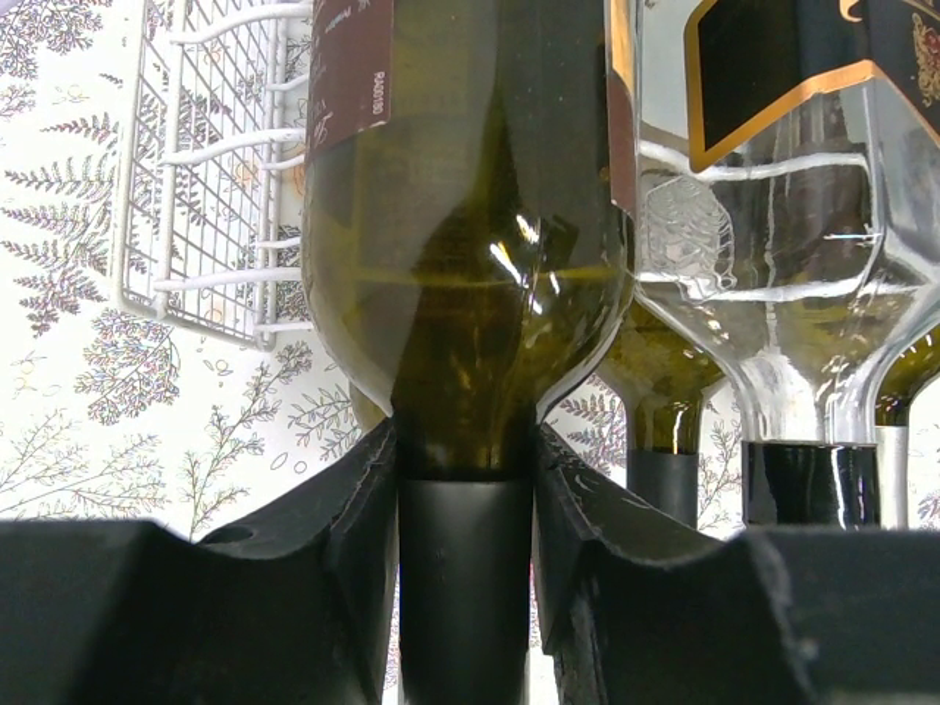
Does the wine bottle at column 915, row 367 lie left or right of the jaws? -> Right
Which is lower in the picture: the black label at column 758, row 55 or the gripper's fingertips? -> The gripper's fingertips
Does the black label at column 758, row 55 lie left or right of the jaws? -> Right
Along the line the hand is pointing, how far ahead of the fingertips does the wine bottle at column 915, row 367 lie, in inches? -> 2.6 inches
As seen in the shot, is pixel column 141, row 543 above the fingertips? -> No
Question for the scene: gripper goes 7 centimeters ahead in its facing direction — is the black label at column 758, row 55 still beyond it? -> No
